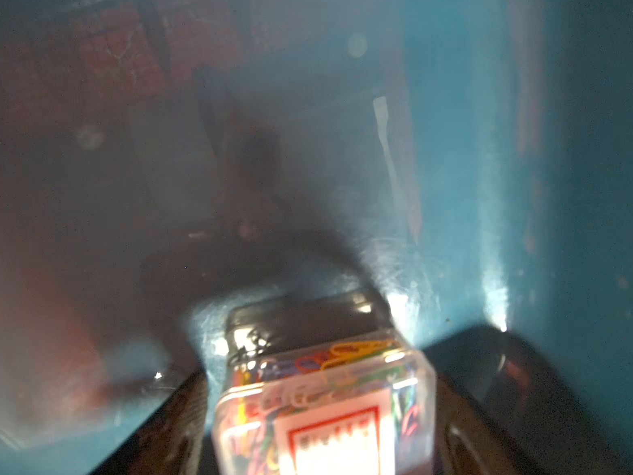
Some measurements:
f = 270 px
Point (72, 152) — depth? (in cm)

6.8 centimeters

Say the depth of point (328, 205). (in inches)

3.4 inches

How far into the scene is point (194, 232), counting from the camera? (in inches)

3.1 inches

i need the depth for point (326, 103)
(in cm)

7.7 centimeters

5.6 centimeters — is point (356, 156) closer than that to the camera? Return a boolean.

false

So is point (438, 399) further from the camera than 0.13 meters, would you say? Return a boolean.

false

